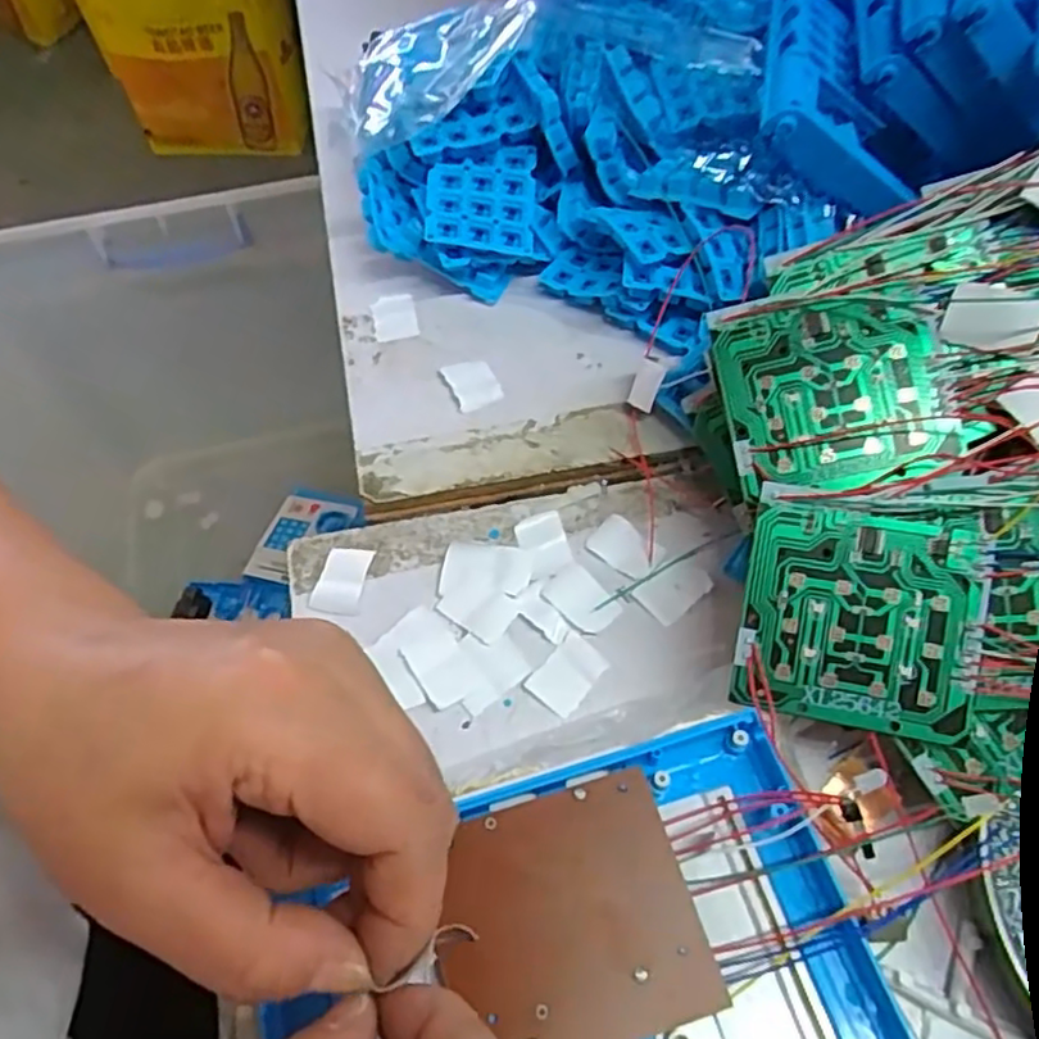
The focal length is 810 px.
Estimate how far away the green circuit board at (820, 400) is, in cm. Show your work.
Edge pixels: (719, 398), (937, 343)
Physical size: about 7.8 cm
Apparent size = sqrt((937 - 719)^2 + (398 - 343)^2) = 225 px
Distance from the camera = focal length * physical size / apparent size = 810 * 7.8 / 225 = 28.1 cm
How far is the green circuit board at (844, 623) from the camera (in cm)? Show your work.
Edge pixels: (741, 621), (984, 621)
Physical size: about 7.8 cm
Apparent size = 984 - 741 = 243 px
Distance from the camera = focal length * physical size / apparent size = 810 * 7.8 / 243 = 26.0 cm
